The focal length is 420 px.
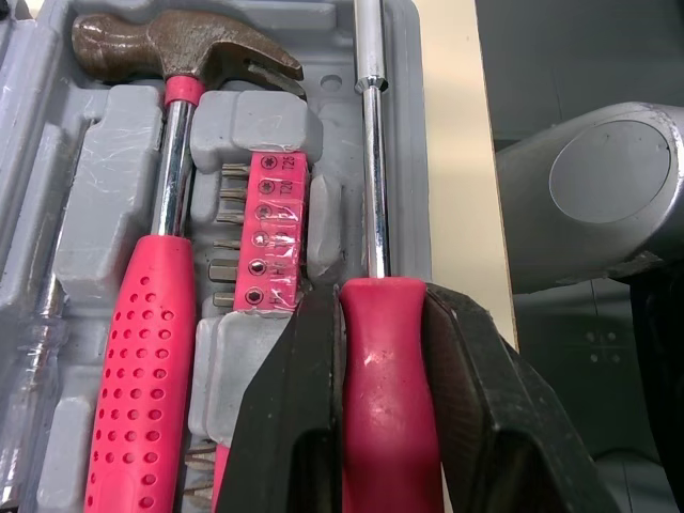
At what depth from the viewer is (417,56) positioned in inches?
4.91

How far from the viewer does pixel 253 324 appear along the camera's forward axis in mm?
104

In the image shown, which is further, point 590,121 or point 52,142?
point 590,121

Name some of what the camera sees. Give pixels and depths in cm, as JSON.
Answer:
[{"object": "screwdriver", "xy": [374, 160], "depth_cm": 11.1}, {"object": "hammer", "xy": [161, 322], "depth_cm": 10.3}, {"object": "pink bit holder", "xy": [266, 230], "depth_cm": 11.2}]

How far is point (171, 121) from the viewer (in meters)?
0.12

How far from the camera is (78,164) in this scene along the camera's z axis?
0.12 m

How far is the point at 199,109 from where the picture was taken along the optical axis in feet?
0.41

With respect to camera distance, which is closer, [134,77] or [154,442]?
[154,442]

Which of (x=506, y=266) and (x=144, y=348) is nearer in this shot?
(x=144, y=348)

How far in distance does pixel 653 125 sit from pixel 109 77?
0.736 feet

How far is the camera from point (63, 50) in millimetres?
128

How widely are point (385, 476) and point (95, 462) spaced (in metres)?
0.07

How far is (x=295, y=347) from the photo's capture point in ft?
0.23

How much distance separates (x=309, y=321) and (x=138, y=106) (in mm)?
90

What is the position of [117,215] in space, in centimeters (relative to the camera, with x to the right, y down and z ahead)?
(-6.1, -1.2, 11.2)

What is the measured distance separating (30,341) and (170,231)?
4.5cm

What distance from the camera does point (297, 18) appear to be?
5.36 inches

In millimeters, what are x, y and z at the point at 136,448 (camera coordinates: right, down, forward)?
(-48, 43, 95)
